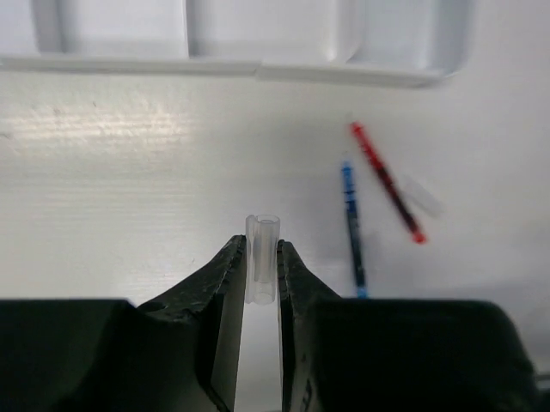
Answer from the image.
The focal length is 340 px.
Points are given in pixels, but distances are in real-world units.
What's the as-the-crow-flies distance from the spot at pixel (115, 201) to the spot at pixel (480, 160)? 288 mm
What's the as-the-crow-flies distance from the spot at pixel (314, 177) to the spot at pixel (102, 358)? 232 mm
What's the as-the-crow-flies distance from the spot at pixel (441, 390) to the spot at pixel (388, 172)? 252 mm
